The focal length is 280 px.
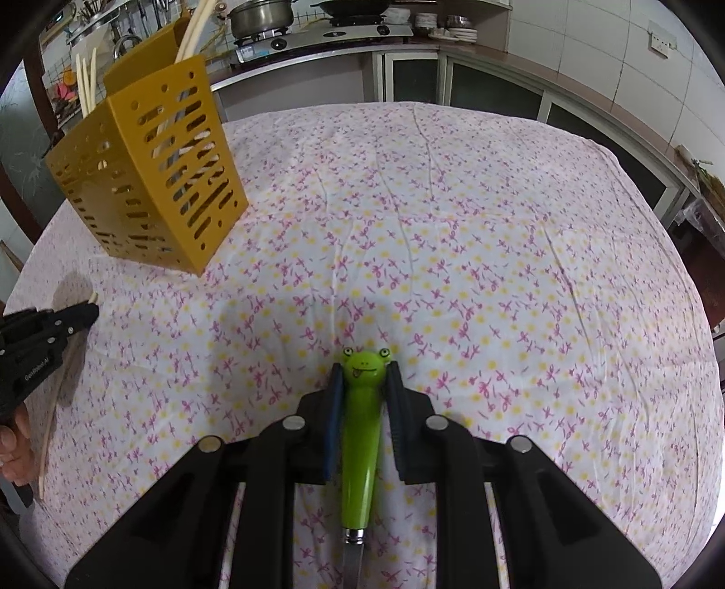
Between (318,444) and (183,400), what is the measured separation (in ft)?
0.319

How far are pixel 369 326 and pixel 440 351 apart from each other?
0.037 metres

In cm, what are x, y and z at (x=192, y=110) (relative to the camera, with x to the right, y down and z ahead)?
(-10.3, -11.3, 11.6)

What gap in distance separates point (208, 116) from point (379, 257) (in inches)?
5.77

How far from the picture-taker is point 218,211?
0.171 meters

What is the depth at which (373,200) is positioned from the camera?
7.46 inches

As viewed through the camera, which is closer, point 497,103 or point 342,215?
point 342,215

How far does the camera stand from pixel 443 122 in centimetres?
26.2

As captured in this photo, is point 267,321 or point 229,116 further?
point 229,116

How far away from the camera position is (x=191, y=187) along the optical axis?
139 millimetres

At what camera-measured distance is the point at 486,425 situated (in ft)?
0.352

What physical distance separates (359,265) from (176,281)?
13.0 cm

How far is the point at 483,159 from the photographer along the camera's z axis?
0.216 metres

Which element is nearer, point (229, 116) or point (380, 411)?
point (380, 411)

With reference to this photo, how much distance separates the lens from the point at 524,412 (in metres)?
0.108

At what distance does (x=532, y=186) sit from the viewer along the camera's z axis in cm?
19.4

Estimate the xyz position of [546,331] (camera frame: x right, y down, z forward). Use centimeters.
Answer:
(10.0, 1.8, 12.8)

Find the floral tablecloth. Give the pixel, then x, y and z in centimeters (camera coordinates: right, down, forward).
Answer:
[476, 249], at (7.0, -3.0, 16.0)

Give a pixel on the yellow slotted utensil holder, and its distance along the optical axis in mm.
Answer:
(150, 181), 106 mm

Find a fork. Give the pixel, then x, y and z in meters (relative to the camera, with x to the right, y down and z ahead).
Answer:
[360, 430], at (-0.001, 0.054, 0.105)
